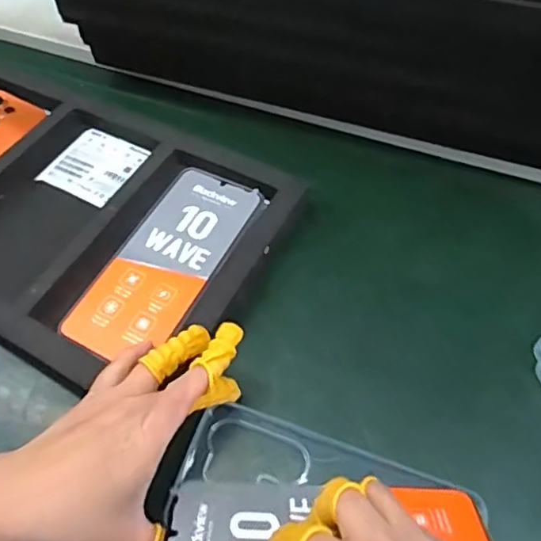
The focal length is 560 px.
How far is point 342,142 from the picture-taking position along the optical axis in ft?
1.674

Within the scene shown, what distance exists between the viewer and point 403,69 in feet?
1.392

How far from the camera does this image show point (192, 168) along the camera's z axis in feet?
1.545

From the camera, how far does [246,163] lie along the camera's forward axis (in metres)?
0.467

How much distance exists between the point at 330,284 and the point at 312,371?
0.071 m

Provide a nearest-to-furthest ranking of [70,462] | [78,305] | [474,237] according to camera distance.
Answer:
[70,462], [78,305], [474,237]

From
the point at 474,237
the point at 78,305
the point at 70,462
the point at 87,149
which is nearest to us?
the point at 70,462

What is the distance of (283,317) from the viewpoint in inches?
16.71

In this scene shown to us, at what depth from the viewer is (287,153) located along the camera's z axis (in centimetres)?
50.4

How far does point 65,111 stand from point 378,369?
0.356 m

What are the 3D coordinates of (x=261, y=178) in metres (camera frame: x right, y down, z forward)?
(-0.007, -0.076, 0.455)

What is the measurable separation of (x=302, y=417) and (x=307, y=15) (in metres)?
0.287

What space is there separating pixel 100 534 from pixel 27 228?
246mm

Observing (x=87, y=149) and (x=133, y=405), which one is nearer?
(x=133, y=405)

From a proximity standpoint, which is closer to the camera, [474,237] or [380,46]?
[380,46]

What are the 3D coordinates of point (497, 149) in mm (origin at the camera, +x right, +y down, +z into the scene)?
(188, -102, 463)

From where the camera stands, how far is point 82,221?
0.446 m

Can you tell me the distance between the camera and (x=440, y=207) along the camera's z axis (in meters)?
0.470

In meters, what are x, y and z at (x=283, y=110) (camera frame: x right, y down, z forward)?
(0.012, -0.151, 0.516)

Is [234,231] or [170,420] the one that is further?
[234,231]

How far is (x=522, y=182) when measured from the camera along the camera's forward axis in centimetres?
48.5

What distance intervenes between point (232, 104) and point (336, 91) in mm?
116

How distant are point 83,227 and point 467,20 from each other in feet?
1.048
